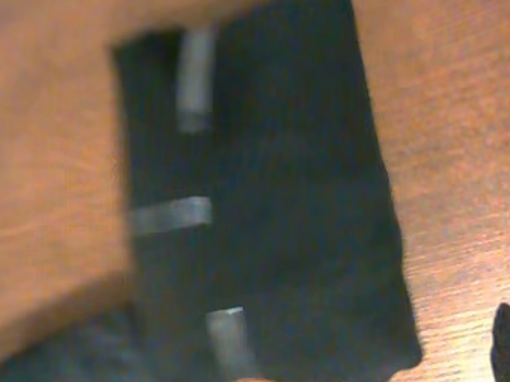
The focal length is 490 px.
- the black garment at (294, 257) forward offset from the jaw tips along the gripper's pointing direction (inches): 4
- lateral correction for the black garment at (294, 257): right
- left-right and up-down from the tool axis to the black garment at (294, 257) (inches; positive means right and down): (1, 2)
